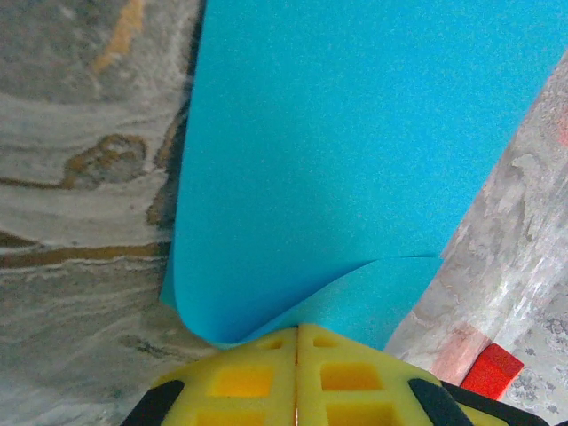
- How far off is the red block at x=490, y=371 from whoever took this picture?
- 31.2 cm
- From the camera, how far is the sheet at x=355, y=151?
- 7.1 cm
- Range to the surface at x=428, y=343?
- 18.5 cm
- From the camera's point of view, is the surface at x=548, y=147 or the surface at x=394, y=298 farther away?
- The surface at x=548, y=147
- How much further from the camera does the surface at x=443, y=308 appear to be than the surface at x=100, y=264?
- 11.9 cm
- Give me the range from the camera to the surface at x=224, y=345.
- 7.6 cm
- What is the distance between the camera and the surface at x=331, y=135?
- 6.5 cm
